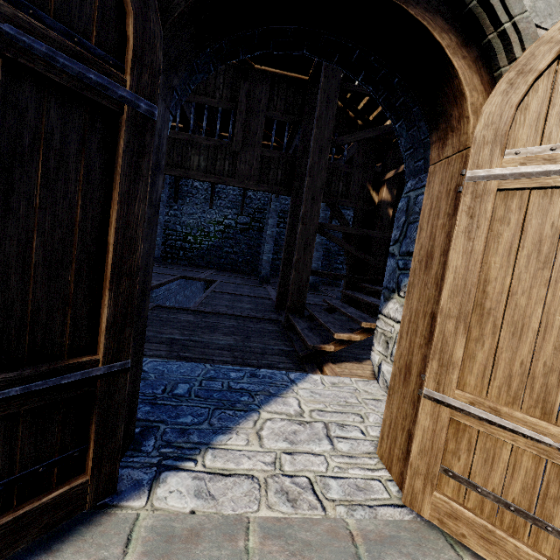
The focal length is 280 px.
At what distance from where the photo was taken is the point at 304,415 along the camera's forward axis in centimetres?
249

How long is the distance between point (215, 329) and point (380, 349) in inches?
108

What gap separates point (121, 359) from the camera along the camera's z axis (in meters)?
1.28

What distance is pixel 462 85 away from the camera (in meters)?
1.50

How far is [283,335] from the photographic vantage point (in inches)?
200

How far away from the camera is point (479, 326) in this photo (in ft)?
4.55

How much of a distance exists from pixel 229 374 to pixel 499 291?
8.44ft

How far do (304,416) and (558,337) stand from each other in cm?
187

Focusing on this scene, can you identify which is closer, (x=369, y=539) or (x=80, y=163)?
(x=80, y=163)

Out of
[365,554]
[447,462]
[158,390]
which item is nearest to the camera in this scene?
[365,554]

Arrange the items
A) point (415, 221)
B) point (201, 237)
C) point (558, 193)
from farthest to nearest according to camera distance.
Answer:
point (201, 237) → point (415, 221) → point (558, 193)

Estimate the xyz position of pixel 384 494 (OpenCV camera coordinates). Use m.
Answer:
(0.65, 1.33, 1.73)

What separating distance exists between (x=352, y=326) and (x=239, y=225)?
13908 millimetres

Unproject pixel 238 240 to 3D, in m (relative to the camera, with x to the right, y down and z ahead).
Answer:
(-2.79, -2.68, 18.83)

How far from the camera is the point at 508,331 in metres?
1.31

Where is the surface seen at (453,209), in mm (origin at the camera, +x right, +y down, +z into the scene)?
(987, -400, 1592)

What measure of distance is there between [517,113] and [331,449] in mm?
2306

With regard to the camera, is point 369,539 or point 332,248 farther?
point 332,248

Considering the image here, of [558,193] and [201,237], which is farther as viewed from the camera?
[201,237]

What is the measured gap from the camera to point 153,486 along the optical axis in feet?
5.10

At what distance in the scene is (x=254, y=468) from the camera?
1.79 meters

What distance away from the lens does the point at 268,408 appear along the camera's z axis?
2.52m

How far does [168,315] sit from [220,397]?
3163 millimetres
